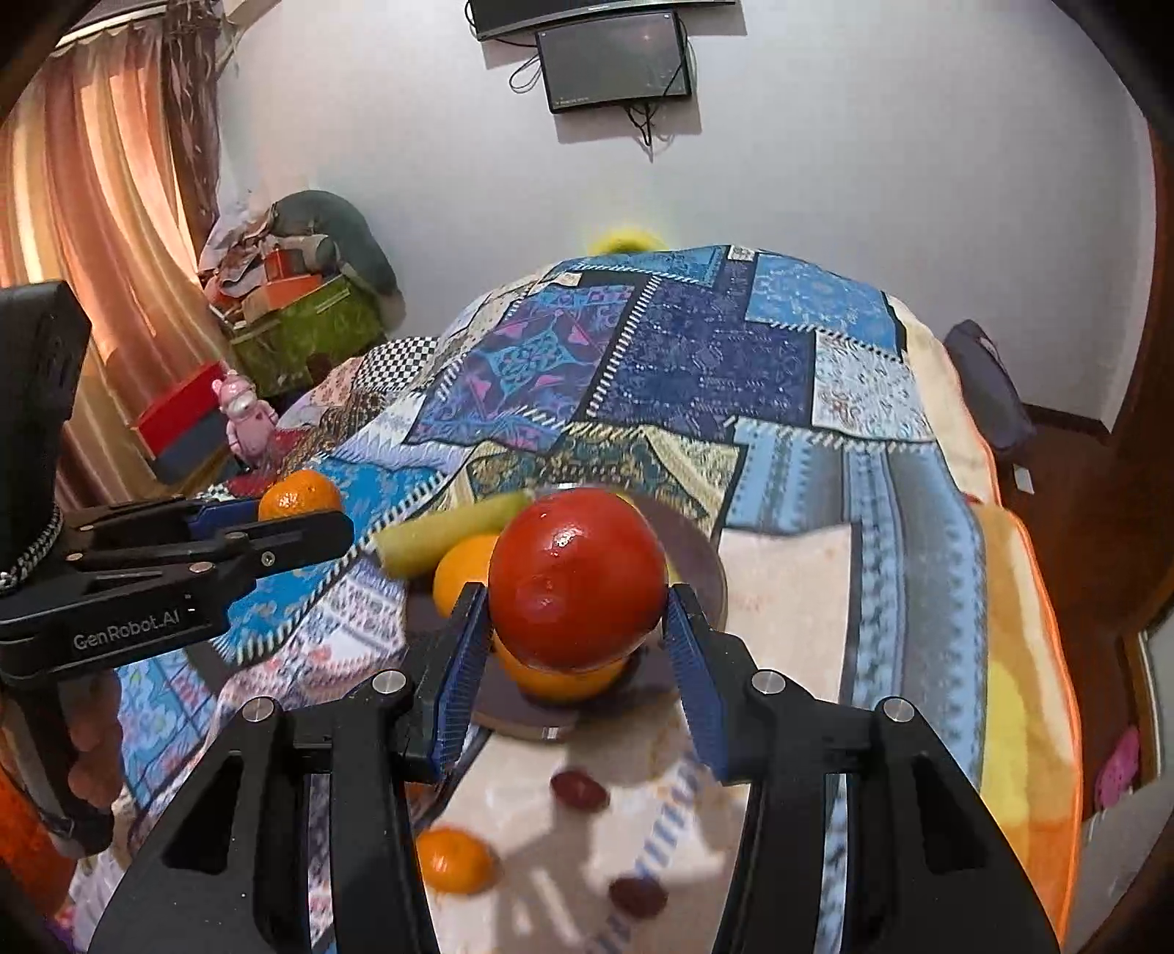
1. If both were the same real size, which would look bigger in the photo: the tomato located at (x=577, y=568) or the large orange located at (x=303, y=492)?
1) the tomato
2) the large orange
1) the tomato
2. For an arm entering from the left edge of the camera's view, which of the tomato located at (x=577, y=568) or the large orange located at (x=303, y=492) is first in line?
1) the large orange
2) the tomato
1) the large orange
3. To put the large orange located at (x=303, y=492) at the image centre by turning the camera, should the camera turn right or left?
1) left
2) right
1) left
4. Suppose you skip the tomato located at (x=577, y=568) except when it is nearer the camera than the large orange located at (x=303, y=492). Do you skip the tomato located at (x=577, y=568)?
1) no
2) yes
1) no
